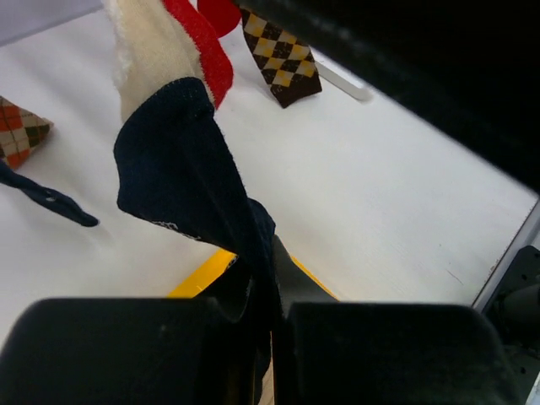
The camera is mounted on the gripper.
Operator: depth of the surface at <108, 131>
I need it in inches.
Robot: Estimated at 17.0 in.
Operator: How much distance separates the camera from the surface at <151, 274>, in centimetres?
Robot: 35.0 cm or so.
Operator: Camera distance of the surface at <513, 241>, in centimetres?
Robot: It's 42.2 cm away.
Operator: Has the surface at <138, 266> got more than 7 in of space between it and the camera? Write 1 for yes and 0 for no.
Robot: 1
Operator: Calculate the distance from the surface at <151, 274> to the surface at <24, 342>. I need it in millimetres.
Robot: Straight line: 340 mm.
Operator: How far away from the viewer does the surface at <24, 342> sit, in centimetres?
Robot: The depth is 3.2 cm.
